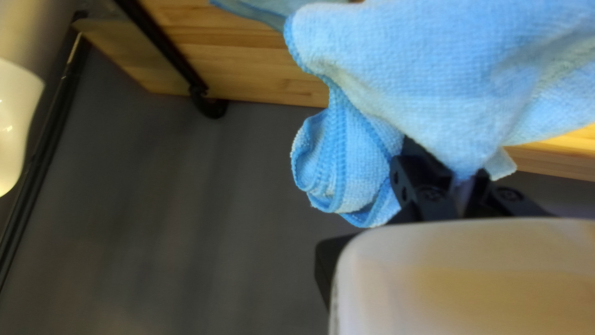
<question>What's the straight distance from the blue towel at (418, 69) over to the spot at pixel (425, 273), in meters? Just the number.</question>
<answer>0.071</answer>
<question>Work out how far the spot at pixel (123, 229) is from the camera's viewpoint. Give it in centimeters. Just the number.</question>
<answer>69.9</answer>
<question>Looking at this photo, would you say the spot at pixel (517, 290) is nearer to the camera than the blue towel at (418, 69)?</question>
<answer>yes</answer>
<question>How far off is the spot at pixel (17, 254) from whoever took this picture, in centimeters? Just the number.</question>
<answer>71.0</answer>
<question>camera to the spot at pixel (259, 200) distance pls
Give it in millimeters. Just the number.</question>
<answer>685</answer>
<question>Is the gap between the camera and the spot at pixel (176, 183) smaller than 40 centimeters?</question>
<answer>no</answer>
